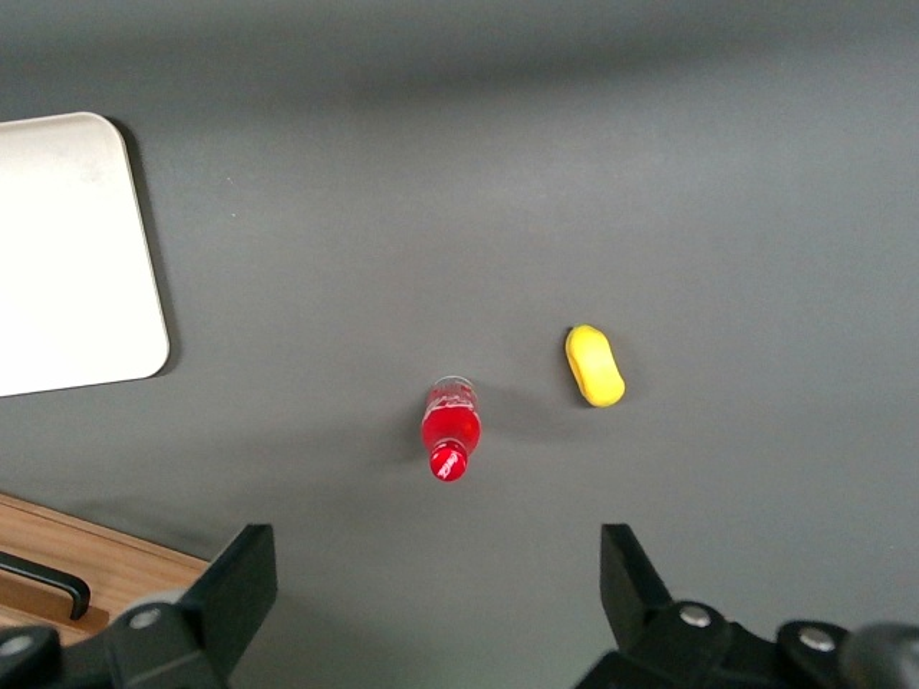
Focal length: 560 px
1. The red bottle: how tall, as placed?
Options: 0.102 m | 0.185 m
0.185 m
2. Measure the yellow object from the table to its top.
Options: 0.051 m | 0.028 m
0.051 m
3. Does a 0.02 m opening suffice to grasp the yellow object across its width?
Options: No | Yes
No
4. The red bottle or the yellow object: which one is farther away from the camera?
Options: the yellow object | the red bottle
the yellow object
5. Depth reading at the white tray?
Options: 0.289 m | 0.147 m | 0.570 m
0.570 m
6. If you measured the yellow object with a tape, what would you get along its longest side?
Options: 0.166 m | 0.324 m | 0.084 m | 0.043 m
0.084 m
